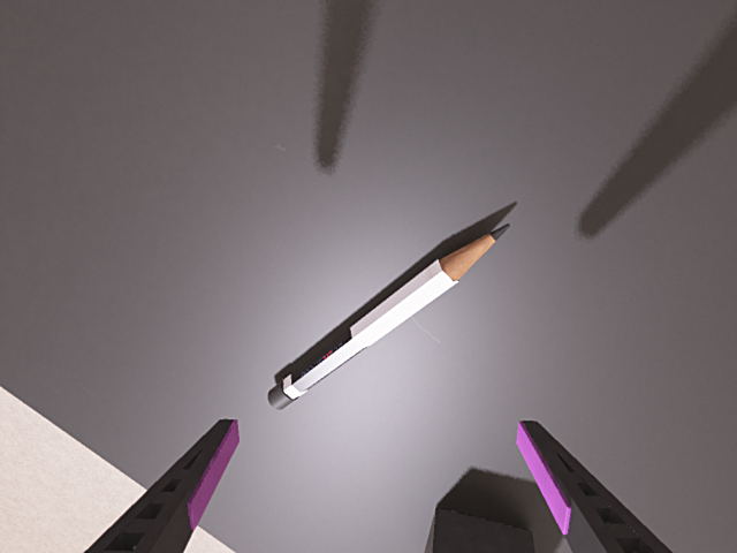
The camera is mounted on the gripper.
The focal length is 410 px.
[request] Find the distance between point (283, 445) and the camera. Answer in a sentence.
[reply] It's roughly 21.5 centimetres from the lens.
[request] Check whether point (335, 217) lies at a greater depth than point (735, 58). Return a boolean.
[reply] True
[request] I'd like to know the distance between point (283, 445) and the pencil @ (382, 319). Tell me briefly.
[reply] Close to 11.0 centimetres.
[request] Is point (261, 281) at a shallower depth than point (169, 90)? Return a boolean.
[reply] False
